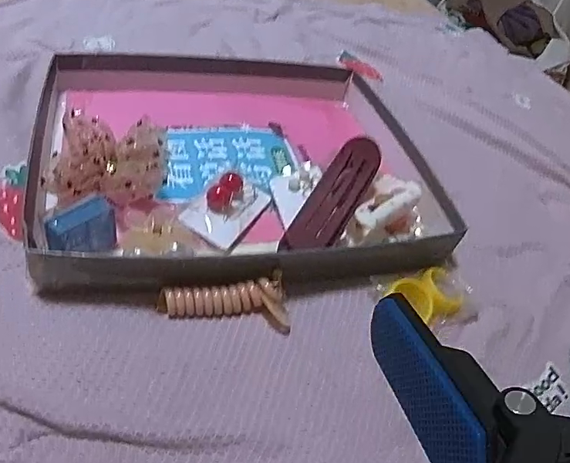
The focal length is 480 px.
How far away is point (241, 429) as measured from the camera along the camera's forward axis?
233 mm

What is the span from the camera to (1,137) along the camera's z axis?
1.017 feet

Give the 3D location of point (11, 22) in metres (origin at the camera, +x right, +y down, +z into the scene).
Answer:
(-0.296, -0.229, 0.423)

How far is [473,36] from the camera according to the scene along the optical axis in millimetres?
791

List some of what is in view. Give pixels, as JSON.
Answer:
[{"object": "coiled hair tie", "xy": [223, 297]}]

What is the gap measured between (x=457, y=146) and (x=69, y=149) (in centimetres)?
38.5

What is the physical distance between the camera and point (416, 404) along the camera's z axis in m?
0.098

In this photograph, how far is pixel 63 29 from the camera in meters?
0.438

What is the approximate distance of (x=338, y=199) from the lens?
1.080 feet

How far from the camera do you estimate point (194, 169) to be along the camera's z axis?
354mm

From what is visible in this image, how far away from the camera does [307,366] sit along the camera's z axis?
269 mm

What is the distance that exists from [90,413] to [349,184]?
0.731ft

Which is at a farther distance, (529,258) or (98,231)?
(529,258)

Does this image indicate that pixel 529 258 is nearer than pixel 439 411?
No

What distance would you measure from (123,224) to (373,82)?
35.9 cm

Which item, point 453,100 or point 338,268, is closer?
point 338,268

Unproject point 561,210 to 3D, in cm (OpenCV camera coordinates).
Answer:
(31.3, -1.2, 46.8)

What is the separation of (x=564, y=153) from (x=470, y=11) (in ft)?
4.106
